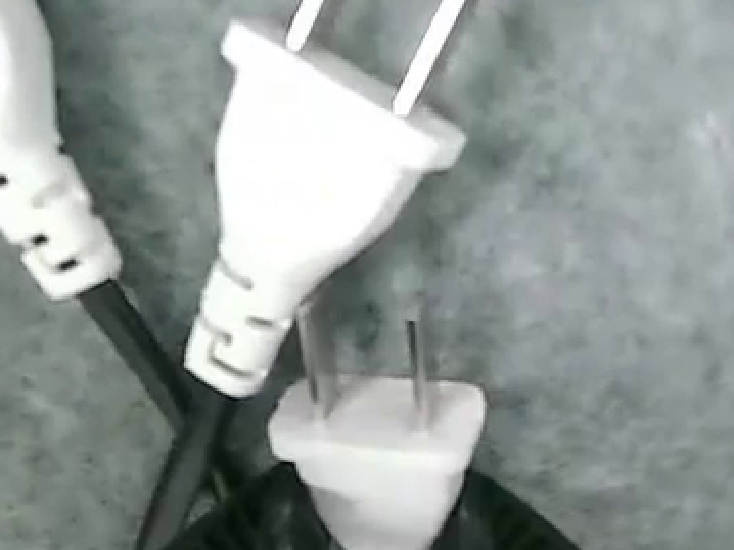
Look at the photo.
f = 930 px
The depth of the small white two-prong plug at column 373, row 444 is 12 cm.
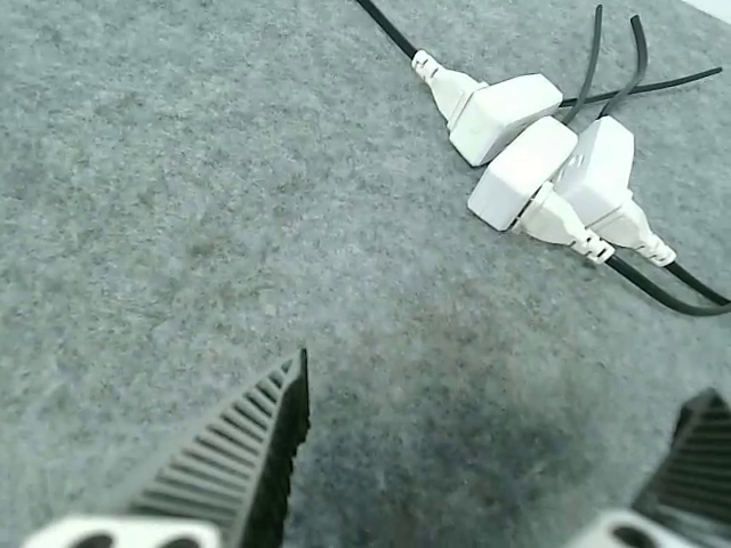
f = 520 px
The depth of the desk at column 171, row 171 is 16 cm.
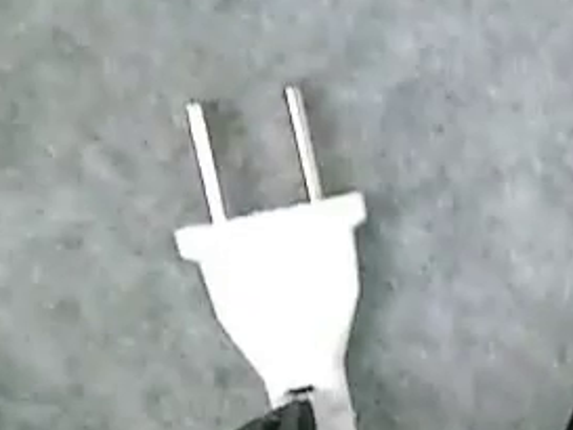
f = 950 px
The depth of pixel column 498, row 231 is 14 cm.
